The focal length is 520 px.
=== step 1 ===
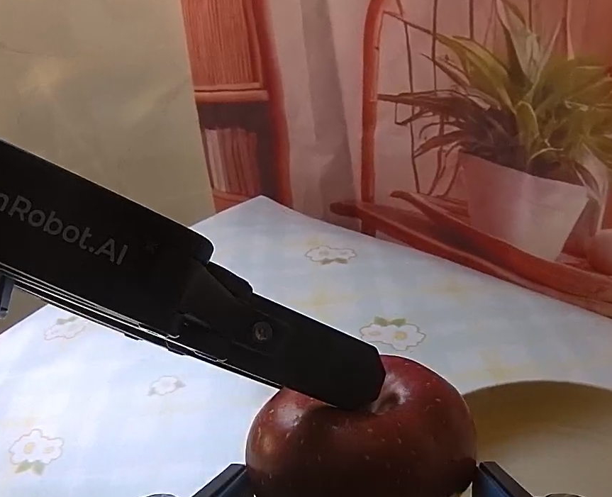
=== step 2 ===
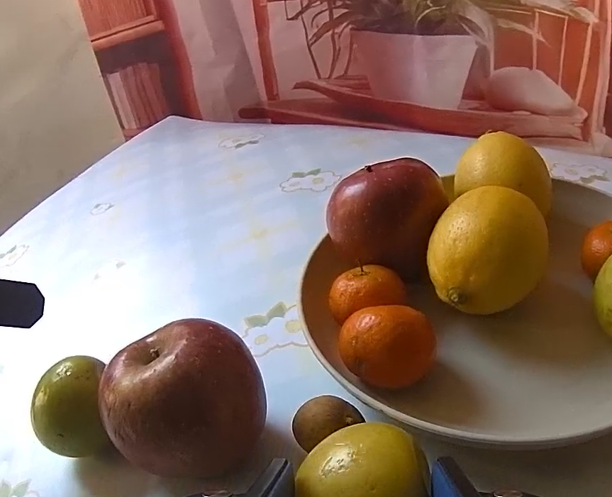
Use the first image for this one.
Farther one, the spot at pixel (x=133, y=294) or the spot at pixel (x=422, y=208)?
Between the spot at pixel (x=422, y=208) and the spot at pixel (x=133, y=294), the one that lies farther from the camera is the spot at pixel (x=422, y=208).
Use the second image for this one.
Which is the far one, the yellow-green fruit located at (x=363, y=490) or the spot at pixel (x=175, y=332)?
Between the yellow-green fruit located at (x=363, y=490) and the spot at pixel (x=175, y=332), the greater distance from the camera belongs to the spot at pixel (x=175, y=332).
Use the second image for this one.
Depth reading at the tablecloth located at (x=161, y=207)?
Looking through the camera, the tablecloth located at (x=161, y=207) is about 16.8 inches away.
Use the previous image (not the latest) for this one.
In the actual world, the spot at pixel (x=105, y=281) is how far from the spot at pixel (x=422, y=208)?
Taking depth into account, the spot at pixel (x=105, y=281) and the spot at pixel (x=422, y=208) are 21.2 inches apart.
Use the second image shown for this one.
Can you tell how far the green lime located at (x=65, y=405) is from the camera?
From the look of it, the green lime located at (x=65, y=405) is 8.2 inches from the camera.
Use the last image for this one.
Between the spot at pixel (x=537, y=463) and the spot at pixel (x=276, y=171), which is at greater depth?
Comparing the spot at pixel (x=537, y=463) with the spot at pixel (x=276, y=171), the object at greater depth is the spot at pixel (x=276, y=171).
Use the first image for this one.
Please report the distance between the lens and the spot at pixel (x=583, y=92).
The estimated depth of the spot at pixel (x=583, y=92) from the camera is 15.7 inches.
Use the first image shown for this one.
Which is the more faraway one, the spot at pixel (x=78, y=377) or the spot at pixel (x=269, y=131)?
Seen from the camera, of the spot at pixel (x=78, y=377) and the spot at pixel (x=269, y=131) the further one is the spot at pixel (x=269, y=131).
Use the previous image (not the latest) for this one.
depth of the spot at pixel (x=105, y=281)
Along the camera's viewing axis, the spot at pixel (x=105, y=281) is 3.1 inches out.
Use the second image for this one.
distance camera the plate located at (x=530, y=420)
The depth of the plate located at (x=530, y=420) is 7.4 inches.
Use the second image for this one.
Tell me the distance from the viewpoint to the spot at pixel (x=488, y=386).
Seen from the camera, the spot at pixel (x=488, y=386) lies at a depth of 8.2 inches.
